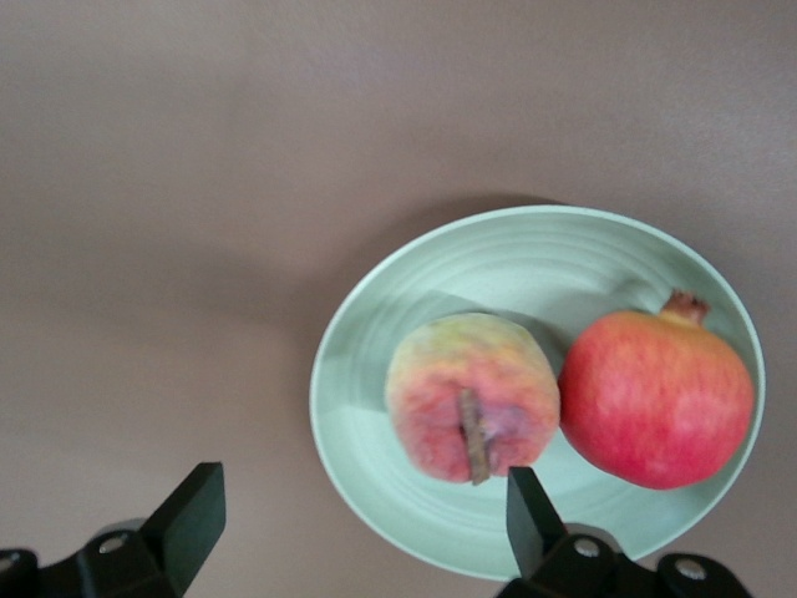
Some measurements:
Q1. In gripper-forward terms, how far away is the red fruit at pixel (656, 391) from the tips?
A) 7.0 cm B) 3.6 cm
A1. B) 3.6 cm

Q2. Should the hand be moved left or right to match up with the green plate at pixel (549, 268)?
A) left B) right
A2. B) right

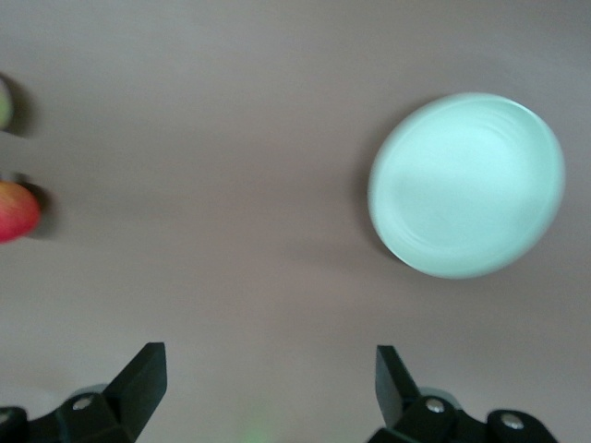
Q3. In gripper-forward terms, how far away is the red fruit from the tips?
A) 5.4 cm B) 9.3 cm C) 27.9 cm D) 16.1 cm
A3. C) 27.9 cm

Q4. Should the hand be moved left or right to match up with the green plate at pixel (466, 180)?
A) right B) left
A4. A) right

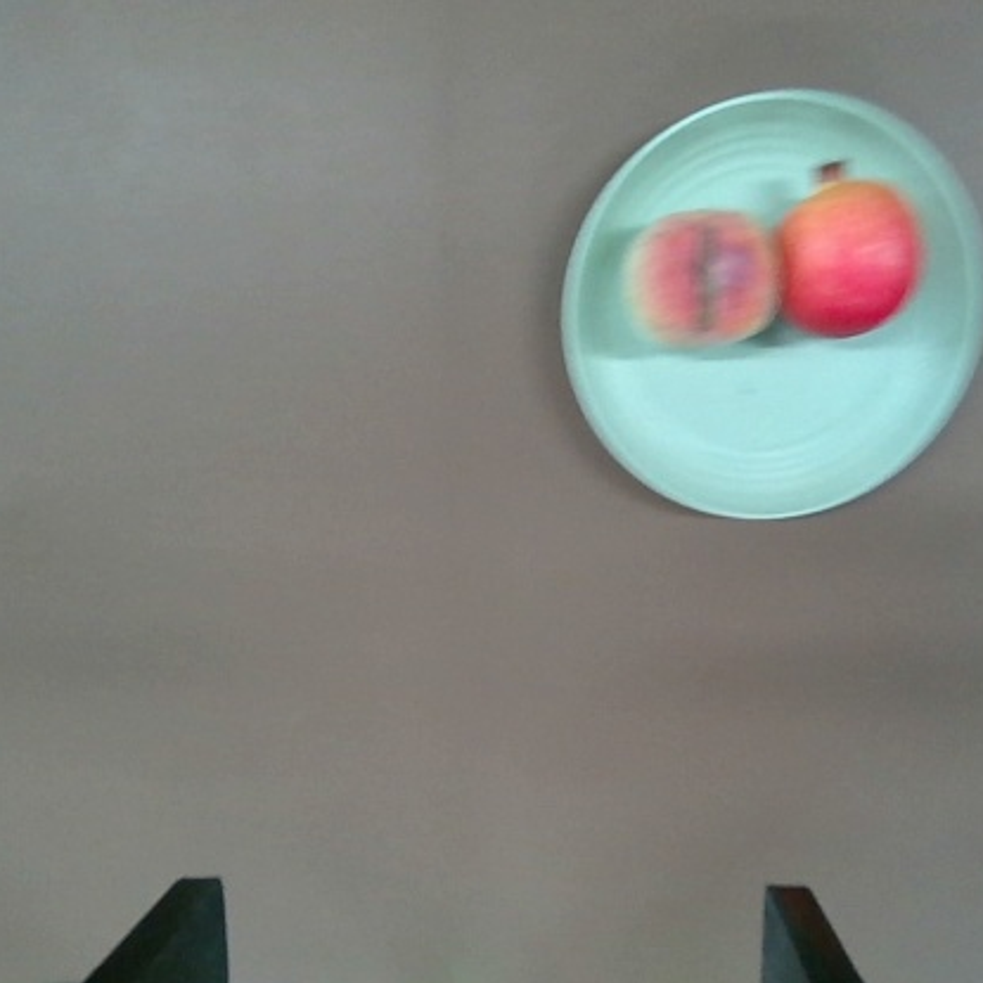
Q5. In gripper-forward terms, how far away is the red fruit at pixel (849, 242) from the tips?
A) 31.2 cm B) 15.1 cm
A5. A) 31.2 cm

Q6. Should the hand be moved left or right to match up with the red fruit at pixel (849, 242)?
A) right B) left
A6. A) right

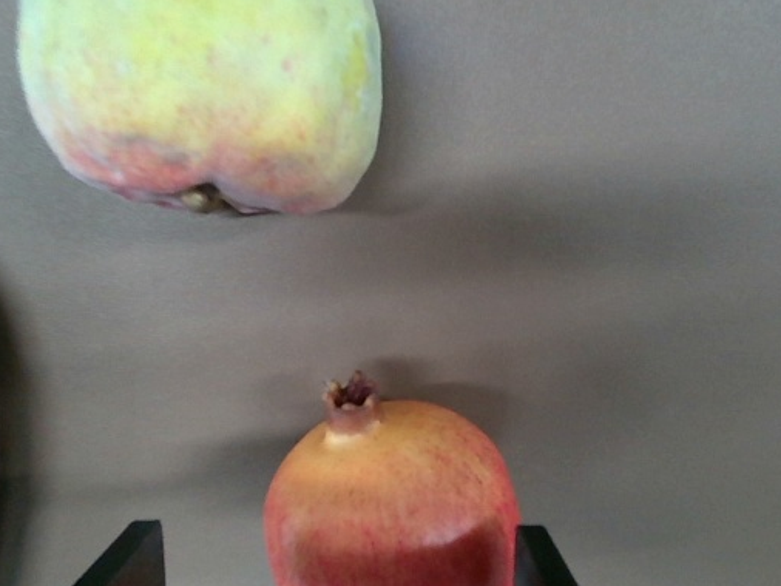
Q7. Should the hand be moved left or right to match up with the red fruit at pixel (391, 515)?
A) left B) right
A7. B) right

